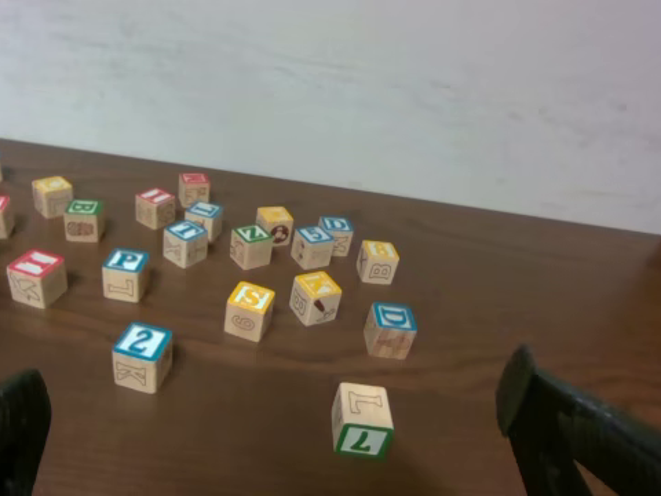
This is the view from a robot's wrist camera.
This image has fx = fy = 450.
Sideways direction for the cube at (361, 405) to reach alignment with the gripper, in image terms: left.
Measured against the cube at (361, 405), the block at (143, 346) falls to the left in the image.
